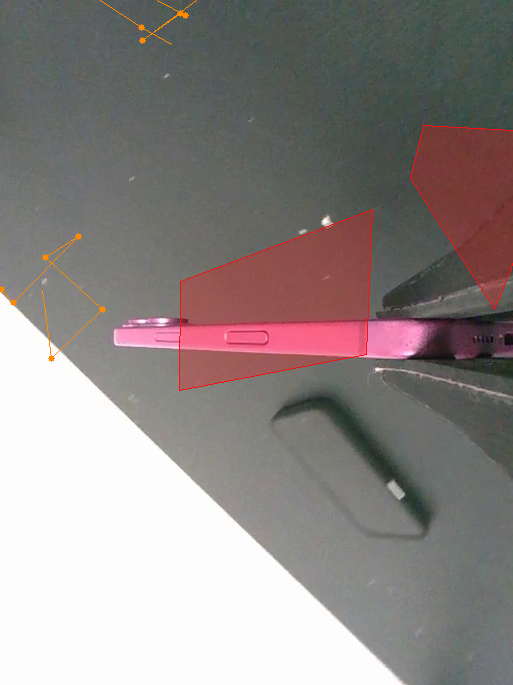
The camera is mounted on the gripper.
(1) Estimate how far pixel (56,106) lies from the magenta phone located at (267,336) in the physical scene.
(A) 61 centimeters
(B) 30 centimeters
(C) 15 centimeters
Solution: B
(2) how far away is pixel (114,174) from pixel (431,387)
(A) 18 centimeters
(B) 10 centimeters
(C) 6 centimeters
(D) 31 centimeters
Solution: D
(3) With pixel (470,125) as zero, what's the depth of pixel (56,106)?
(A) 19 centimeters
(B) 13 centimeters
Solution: B
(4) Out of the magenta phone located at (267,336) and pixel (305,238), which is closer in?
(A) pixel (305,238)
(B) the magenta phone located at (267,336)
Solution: B
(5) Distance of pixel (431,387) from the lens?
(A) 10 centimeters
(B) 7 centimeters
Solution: B
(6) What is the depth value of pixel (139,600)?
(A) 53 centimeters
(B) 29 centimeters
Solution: A
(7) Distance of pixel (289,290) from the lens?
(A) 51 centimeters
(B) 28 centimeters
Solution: B
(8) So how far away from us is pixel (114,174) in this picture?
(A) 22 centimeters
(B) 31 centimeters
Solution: B
